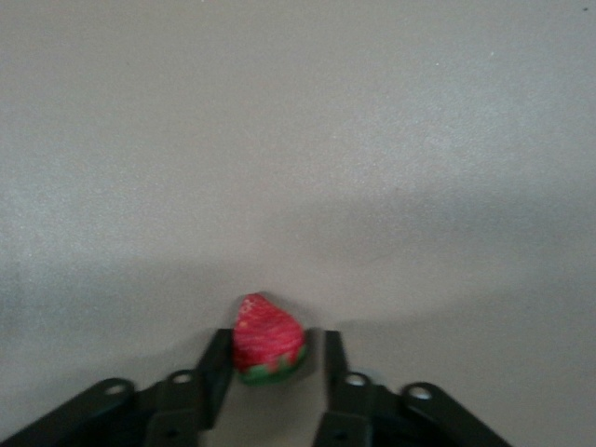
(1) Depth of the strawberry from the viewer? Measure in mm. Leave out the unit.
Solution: 141
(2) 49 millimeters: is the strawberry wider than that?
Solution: no
